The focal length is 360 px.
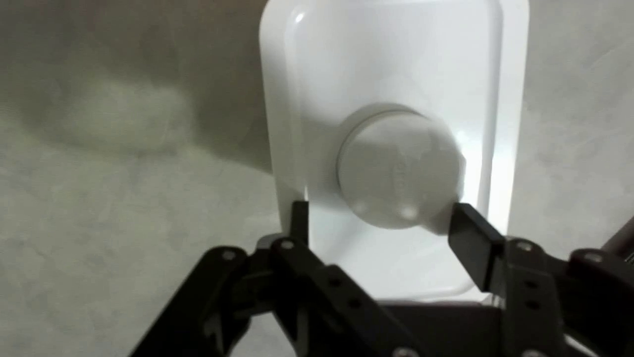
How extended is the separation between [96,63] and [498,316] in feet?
1.07

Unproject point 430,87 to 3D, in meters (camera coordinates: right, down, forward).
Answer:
(0.049, -0.041, 0.158)

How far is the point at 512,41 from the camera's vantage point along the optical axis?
153 millimetres

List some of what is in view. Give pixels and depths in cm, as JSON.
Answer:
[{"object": "lid", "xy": [396, 54], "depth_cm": 15.3}, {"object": "button", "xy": [399, 169], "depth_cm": 15.7}]

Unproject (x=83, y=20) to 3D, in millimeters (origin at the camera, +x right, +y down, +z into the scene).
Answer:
(-180, -123, 280)

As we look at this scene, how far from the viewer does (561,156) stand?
1.088 ft

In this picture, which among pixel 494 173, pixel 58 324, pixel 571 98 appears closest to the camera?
pixel 494 173

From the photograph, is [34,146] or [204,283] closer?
[204,283]

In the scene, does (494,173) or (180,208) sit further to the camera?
(180,208)

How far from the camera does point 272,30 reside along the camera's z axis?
0.480 feet

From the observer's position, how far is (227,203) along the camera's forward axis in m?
0.34

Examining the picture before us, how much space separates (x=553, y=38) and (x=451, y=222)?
227 millimetres

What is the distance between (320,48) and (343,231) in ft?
0.27

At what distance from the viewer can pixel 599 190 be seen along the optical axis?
0.34 metres

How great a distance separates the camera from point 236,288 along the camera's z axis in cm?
10.8

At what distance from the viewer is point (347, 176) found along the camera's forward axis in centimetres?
15.8

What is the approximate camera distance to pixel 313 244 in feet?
0.58

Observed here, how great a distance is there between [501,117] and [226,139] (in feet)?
0.73
